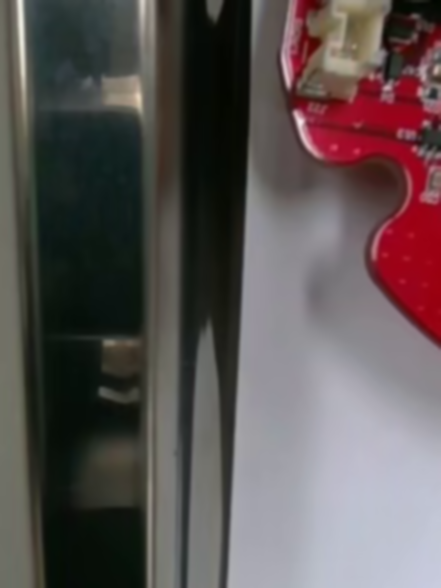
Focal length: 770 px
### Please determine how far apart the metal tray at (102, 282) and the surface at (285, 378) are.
Approx. 0.042 meters.

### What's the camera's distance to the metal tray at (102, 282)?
Approx. 0.066 meters.

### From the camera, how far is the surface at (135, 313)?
Approx. 0.067 meters.

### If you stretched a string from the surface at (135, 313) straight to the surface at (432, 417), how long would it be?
Approx. 0.055 meters.

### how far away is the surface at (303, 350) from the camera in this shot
Approx. 0.102 meters.

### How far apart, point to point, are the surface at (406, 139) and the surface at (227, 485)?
Approx. 0.048 meters.

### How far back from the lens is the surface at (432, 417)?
Approx. 0.106 meters.

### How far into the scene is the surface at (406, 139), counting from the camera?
Approx. 0.090 meters.

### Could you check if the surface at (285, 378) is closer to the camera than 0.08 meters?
No.

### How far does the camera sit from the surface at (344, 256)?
Approx. 0.101 meters.

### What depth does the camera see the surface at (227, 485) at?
Approx. 0.103 meters.

